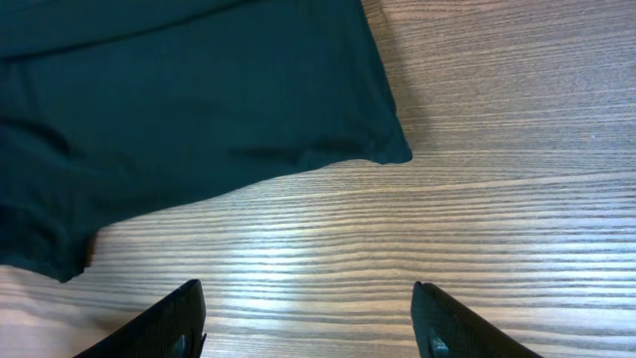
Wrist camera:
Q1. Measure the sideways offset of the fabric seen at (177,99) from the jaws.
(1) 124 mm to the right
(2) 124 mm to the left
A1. 2

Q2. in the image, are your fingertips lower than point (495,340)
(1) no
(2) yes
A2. 1

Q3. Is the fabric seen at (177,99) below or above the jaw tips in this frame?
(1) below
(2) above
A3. 2

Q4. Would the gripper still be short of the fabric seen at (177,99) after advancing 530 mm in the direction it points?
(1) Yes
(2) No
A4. 2

